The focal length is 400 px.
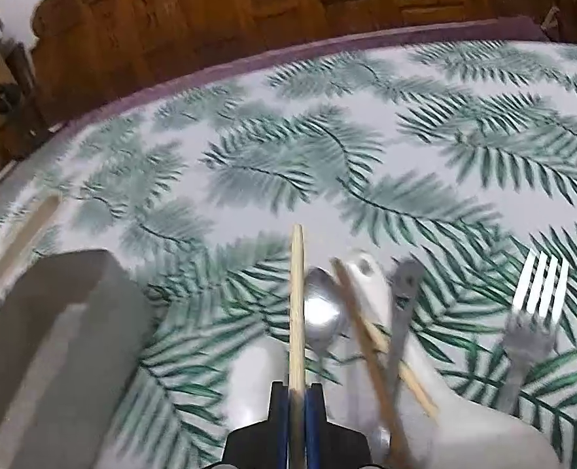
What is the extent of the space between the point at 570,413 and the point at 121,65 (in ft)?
5.702

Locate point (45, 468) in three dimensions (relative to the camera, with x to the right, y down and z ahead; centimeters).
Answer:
(-12.7, 11.4, 15.3)

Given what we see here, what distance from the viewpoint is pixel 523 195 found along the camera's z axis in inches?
9.30

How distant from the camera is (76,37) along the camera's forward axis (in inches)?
57.32

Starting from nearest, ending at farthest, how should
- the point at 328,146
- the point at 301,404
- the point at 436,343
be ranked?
the point at 301,404
the point at 436,343
the point at 328,146

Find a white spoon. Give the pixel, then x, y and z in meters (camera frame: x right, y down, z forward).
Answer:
[250, 380], at (-0.019, 0.070, 0.185)

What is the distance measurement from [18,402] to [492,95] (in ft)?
1.648

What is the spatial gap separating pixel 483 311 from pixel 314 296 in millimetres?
88

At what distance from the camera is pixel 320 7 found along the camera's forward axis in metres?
1.102

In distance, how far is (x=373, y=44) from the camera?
95.9 centimetres

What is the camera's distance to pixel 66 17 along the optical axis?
1415 millimetres

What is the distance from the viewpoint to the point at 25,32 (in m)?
1.549

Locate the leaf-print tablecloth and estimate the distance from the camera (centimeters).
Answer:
(495, 151), 28.1 centimeters

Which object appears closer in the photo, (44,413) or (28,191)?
(44,413)

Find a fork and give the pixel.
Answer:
(534, 308)

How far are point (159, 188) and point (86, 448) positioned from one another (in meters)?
0.286

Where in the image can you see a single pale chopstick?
[297,301]

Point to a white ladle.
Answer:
(482, 445)

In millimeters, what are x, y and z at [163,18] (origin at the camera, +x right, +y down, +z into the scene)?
(-458, -819, 1299)

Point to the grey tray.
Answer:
(37, 380)

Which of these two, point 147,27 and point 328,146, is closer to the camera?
point 328,146

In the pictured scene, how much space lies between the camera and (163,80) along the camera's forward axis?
1426 mm

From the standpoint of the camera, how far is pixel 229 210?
0.327 m
